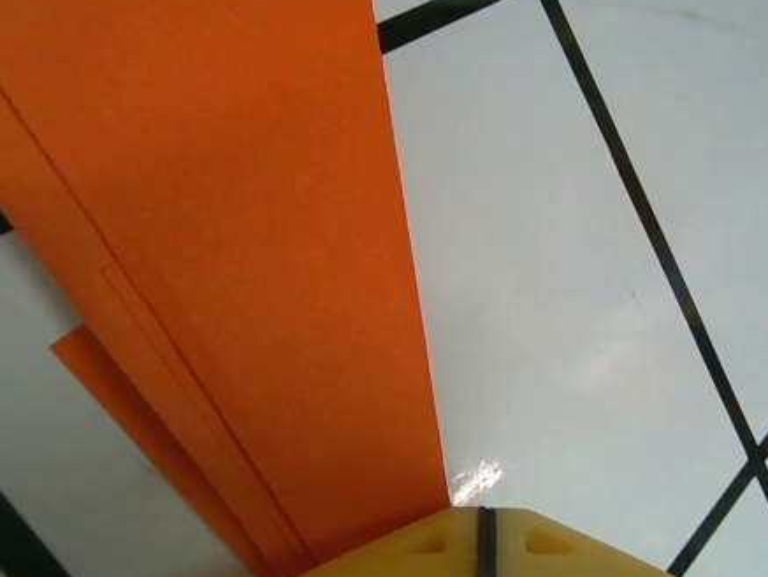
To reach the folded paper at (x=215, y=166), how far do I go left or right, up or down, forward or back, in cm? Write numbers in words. Left three centimetres, then up five centimetres, then forward zero centimetres
